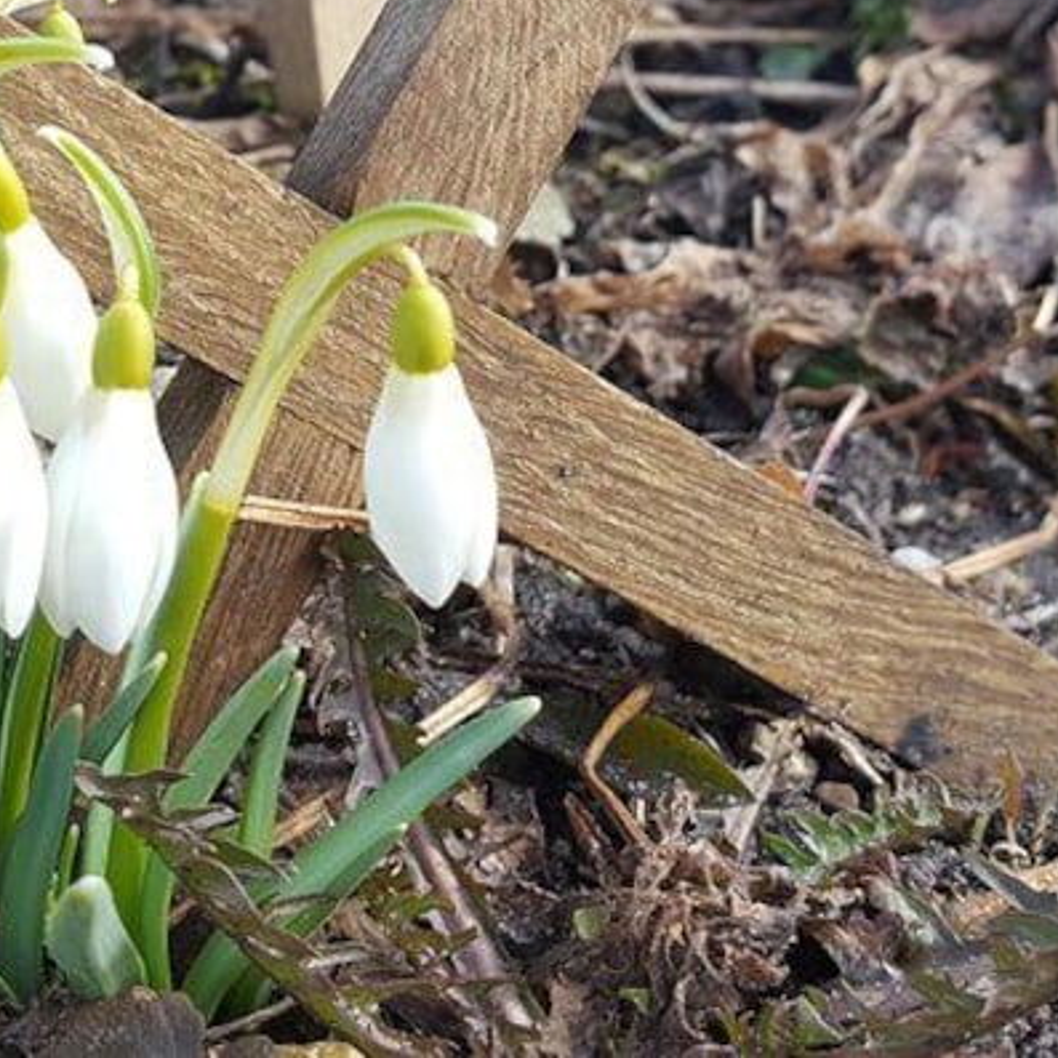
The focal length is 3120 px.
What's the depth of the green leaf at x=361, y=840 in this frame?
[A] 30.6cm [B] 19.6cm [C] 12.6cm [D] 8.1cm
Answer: A
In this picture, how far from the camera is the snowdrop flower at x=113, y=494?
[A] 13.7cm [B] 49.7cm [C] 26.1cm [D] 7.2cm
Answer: C
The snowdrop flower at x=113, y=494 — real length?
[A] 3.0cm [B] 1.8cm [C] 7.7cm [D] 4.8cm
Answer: A
